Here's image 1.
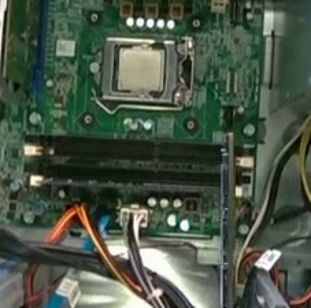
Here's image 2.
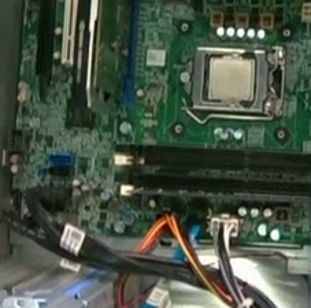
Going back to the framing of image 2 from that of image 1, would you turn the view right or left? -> Left
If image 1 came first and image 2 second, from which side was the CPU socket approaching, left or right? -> Left
